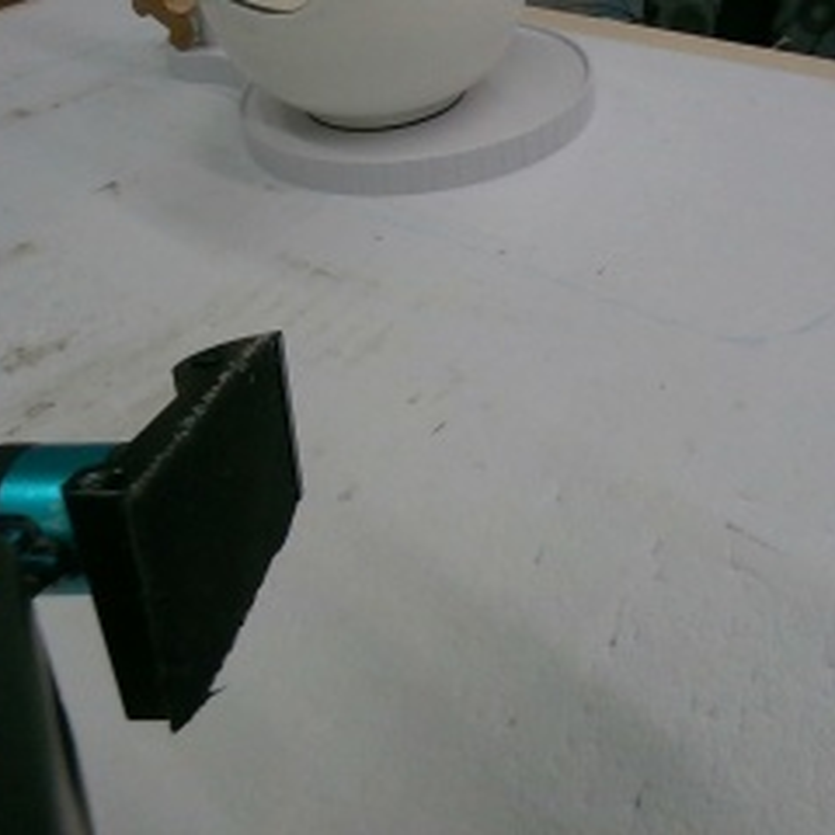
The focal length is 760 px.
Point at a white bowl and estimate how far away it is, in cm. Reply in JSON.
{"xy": [367, 60], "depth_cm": 28.3}
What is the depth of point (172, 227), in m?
0.302
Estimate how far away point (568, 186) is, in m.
0.307
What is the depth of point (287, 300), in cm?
26.2
